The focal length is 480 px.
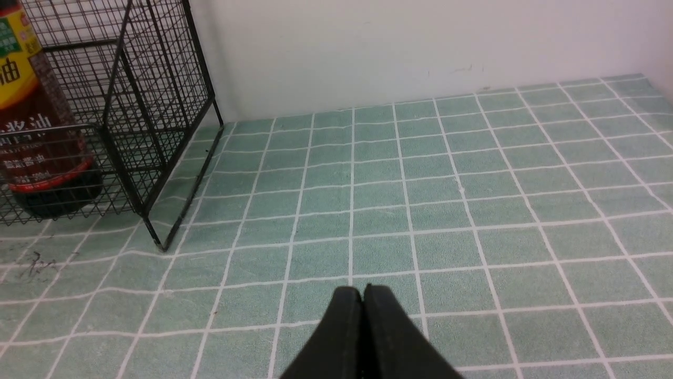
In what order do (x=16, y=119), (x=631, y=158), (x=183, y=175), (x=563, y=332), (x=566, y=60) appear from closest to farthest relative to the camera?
(x=563, y=332) < (x=16, y=119) < (x=631, y=158) < (x=183, y=175) < (x=566, y=60)

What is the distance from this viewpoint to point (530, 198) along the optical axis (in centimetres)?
39.9

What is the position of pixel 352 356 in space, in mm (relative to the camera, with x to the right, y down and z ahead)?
(1, 27, 83)

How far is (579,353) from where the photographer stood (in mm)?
276

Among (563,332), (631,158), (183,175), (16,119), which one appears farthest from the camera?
(183,175)

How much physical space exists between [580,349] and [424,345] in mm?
235

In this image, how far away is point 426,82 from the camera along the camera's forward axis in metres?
0.57

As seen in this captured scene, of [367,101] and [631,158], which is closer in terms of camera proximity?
[631,158]

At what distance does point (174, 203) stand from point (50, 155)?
0.12 m

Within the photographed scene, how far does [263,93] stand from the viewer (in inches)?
22.86

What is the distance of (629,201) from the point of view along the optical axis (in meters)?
0.38

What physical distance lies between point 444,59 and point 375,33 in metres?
0.09

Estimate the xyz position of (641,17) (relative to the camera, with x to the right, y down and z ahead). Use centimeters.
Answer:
(32.0, -19.7, 52.0)

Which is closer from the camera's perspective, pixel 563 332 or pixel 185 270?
pixel 563 332

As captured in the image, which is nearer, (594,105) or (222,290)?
(222,290)

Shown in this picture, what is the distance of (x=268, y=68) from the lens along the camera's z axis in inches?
22.06

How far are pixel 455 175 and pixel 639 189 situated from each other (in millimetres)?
147

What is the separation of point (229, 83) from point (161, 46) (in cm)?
11.3

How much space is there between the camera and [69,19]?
0.54 meters

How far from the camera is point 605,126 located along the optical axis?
0.47 m

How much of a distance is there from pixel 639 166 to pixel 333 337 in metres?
0.42

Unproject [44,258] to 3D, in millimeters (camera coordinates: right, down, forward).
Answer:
(-264, 52, 419)

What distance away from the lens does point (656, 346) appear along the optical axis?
0.27 metres
